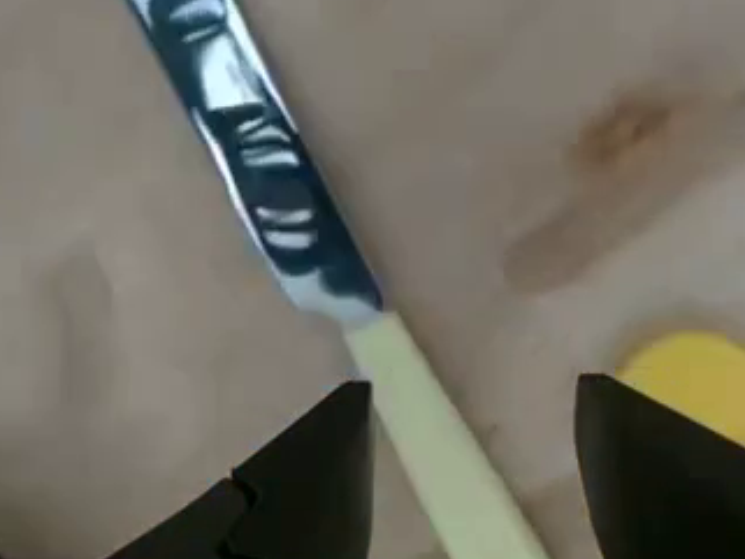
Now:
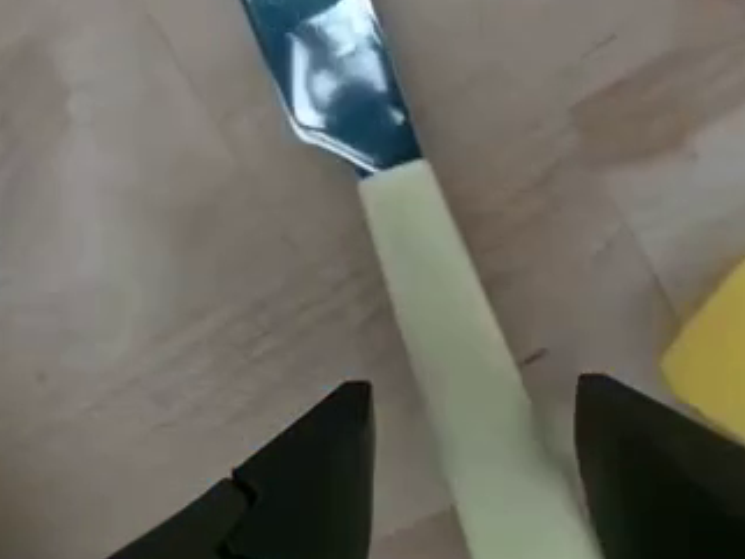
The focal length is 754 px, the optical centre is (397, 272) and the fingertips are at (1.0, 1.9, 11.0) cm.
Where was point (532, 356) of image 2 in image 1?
[489, 429]
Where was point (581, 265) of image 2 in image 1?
[520, 367]
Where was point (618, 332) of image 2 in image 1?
[552, 409]
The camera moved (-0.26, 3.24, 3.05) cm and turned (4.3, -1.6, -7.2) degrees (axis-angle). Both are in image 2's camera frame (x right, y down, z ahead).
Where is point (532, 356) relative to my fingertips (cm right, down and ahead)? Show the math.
In image 1: (489, 429)
Lens distortion: small
Corrected for the turn = (489, 429) rotated by (-4.3, 1.6, 7.2) degrees = (488, 502)
Disparity in y = 502 - 356 = 146 px
Pixels from centre = 502 - 272 = 230 px
Depth = (focal length · move down - pixels from centre · move ahead) / disparity = (754 · 3.24 - 230 · 3.05) / 146 = (2442.96 - 701.5) / 146 = 1741.46 / 146 = 11.9 cm
Right of the camera = (x - centre x) · depth / focal length = (532 - 397) · 11.9 / 754 = 2.1 cm
Down from the camera = (y - centre y) · depth / focal length = (356 - 272) · 11.9 / 754 = 1.3 cm
From the fingertips = (right, down, depth) - fingertips = (2.1, 1.3, 11.9) - (1.0, 1.9, 11.0) = (1.1, -0.6, 0.9) cm
Between the fingers? maybe
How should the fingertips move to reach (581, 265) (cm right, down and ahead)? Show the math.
In image 1: (520, 367)
Lens distortion: small
Corrected for the turn = (520, 367) rotated by (-4.3, 1.6, 7.2) degrees = (527, 442)
Disparity in y = 442 - 265 = 177 px
Pixels from centre = 442 - 272 = 170 px
Depth = (focal length · move down - pixels from centre · move ahead) / disparity = (754 · 3.24 - 170 · 3.05) / 177 = (2442.96 - 518.5) / 177 = 1924.46 / 177 = 10.9 cm
Right of the camera = (x - centre x) · depth / focal length = (581 - 397) · 10.9 / 754 = 2.7 cm
Down from the camera = (y - centre y) · depth / focal length = (265 - 272) · 10.9 / 754 = -0.1 cm
From the fingertips = (right, down, depth) - fingertips = (2.7, -0.1, 10.9) - (1.0, 1.9, 11.0) = (1.7, -2.0, -0.1) cm
Between the fingers? no
